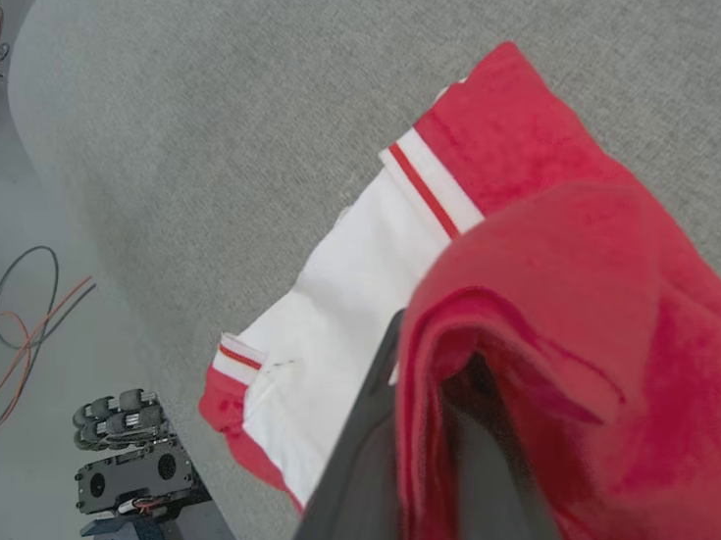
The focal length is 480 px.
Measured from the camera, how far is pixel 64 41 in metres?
0.372

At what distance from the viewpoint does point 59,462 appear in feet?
3.207

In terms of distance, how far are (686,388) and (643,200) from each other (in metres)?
0.058

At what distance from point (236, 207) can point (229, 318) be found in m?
0.054

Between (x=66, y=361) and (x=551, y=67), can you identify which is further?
(x=66, y=361)

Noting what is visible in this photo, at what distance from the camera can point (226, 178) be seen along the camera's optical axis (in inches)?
9.90

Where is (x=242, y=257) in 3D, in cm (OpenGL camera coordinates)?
(-5.6, 0.6, -23.8)

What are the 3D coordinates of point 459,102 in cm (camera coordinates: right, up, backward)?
(3.6, 6.2, -17.6)

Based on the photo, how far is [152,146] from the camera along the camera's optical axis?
0.958 feet

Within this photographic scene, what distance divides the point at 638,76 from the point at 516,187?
55mm

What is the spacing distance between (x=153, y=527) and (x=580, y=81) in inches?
22.30

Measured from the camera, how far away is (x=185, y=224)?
0.875 ft

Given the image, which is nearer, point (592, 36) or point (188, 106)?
point (592, 36)

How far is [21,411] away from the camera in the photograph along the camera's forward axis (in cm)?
107.7

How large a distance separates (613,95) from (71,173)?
13.39 inches

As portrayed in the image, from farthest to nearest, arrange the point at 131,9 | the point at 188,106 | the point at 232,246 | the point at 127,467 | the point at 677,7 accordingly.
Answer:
the point at 127,467, the point at 131,9, the point at 188,106, the point at 232,246, the point at 677,7

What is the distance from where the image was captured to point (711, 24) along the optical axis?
0.145 m

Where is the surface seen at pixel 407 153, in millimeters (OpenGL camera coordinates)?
(18, 44, -180)

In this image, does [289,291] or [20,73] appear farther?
[20,73]

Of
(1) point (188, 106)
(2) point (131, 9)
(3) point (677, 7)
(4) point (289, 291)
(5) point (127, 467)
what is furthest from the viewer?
(5) point (127, 467)

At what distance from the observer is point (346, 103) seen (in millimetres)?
216

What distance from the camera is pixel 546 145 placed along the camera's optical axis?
0.160m

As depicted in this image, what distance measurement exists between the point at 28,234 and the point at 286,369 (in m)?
1.260
